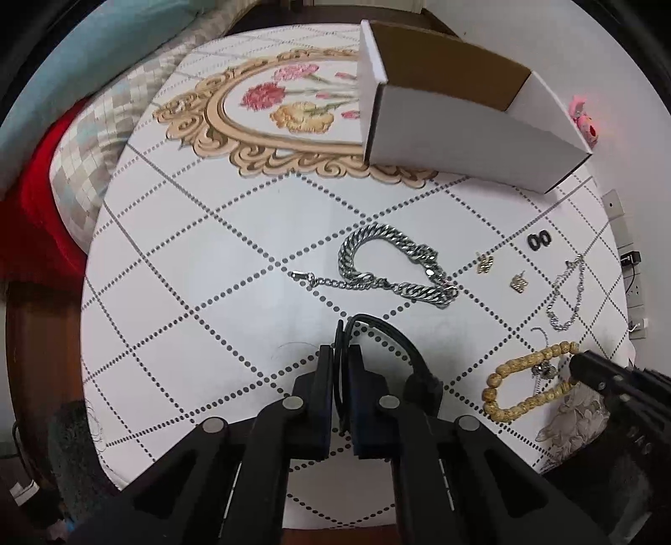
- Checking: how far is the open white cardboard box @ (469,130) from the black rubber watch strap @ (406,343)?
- Roughly 135 millimeters.
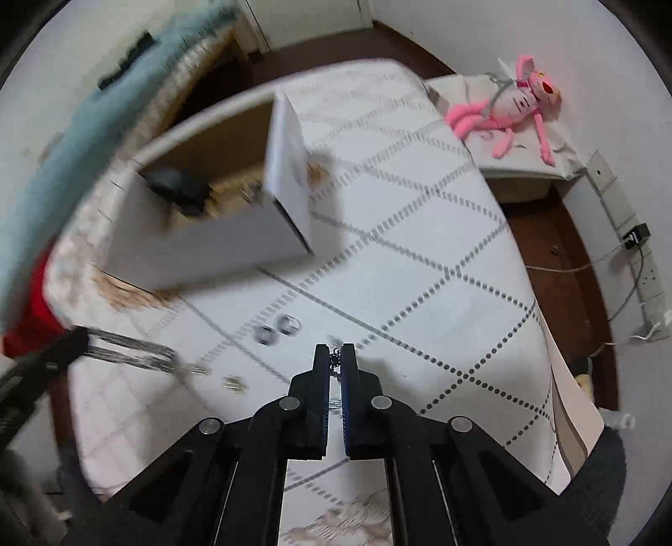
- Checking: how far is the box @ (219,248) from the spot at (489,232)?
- Roughly 189 millimeters.
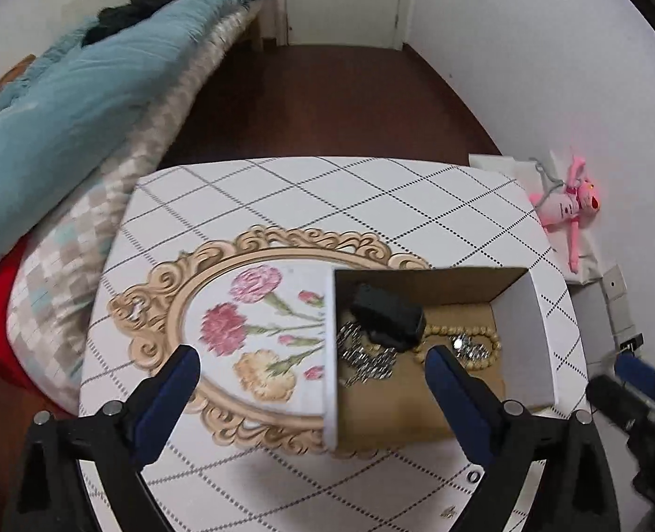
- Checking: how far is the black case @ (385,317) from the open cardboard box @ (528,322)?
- Roughly 131 millimeters.
